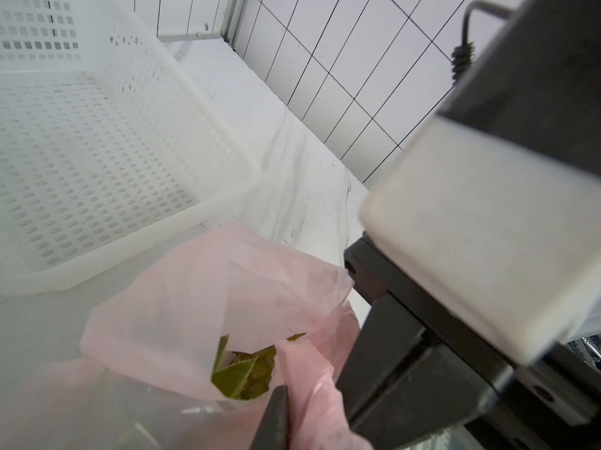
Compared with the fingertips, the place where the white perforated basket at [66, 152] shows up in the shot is higher.
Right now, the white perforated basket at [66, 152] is 0.38 m from the gripper tips.
